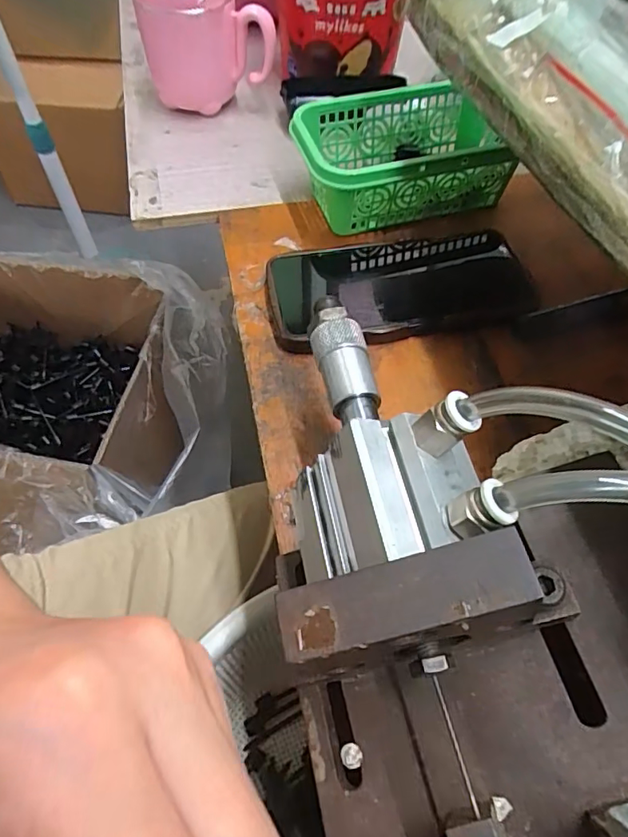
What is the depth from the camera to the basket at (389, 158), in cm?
37.8
